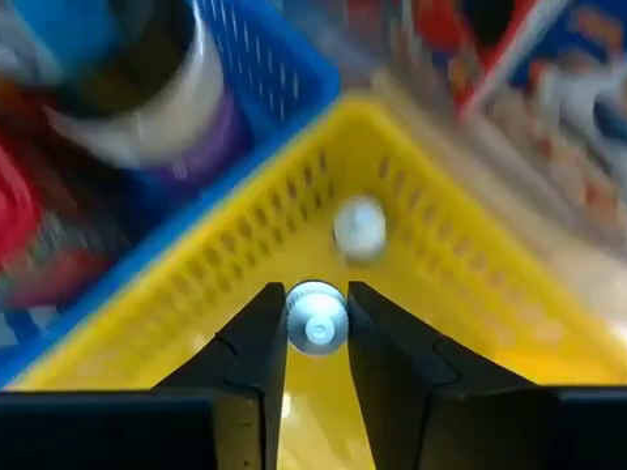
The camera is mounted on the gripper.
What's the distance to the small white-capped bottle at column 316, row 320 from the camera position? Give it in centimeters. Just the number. 9.2
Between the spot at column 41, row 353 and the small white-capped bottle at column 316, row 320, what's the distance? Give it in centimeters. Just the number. 8.9
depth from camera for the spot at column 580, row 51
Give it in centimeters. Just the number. 12.3
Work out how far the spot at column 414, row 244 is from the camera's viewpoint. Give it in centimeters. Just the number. 16.0
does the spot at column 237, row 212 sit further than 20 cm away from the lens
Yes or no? No.
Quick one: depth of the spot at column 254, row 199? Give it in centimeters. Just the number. 12.6
